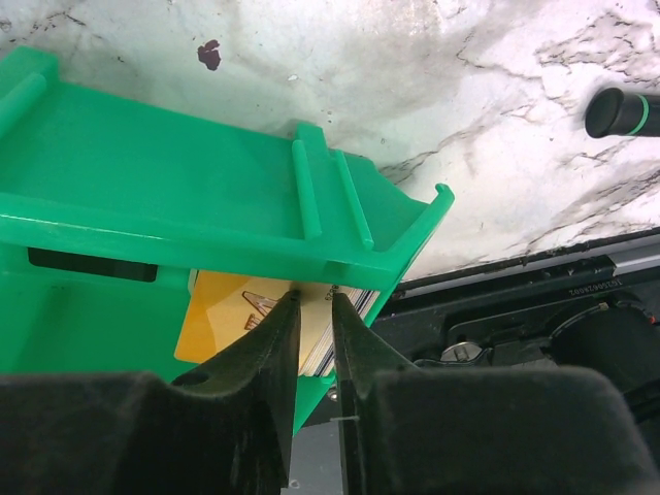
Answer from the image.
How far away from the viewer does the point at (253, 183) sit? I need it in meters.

I'd estimate 0.120 m.

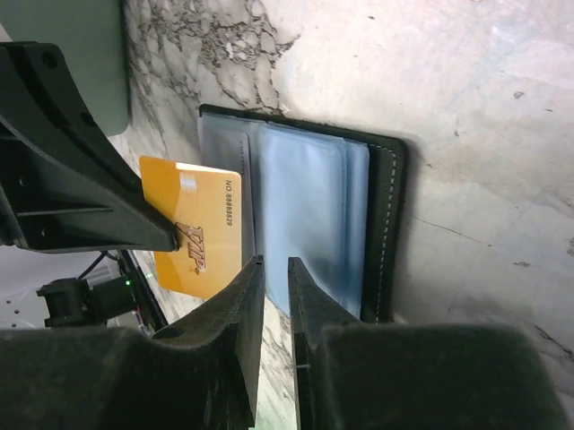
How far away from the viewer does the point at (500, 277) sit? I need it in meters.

I'd estimate 0.101 m.

